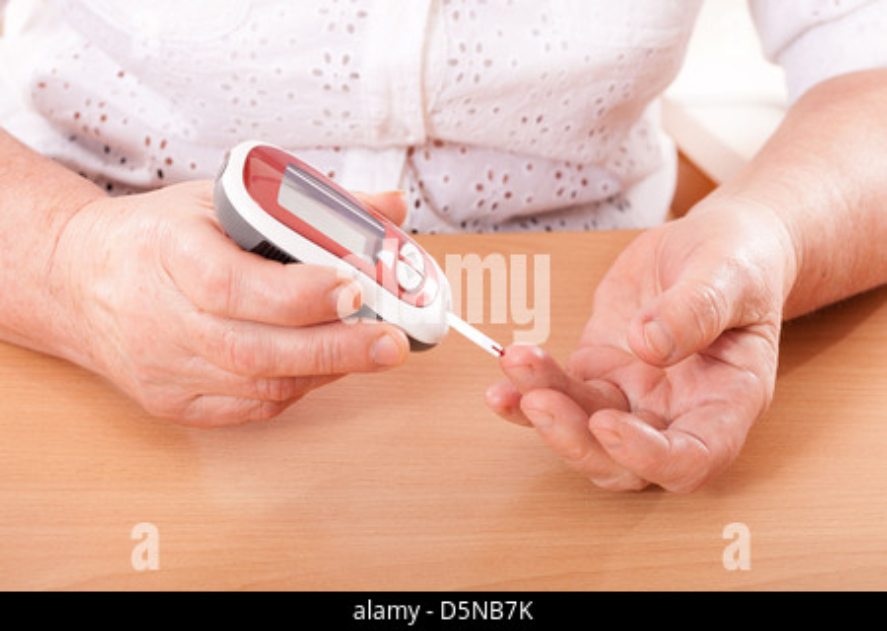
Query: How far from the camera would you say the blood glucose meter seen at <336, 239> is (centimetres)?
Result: About 47.4 centimetres.
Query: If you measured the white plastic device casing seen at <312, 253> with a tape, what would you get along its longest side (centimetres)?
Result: About 9.0 centimetres.
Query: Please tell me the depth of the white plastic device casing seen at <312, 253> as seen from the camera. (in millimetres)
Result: About 469 millimetres.
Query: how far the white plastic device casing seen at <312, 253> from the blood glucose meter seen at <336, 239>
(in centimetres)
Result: About 1.0 centimetres.
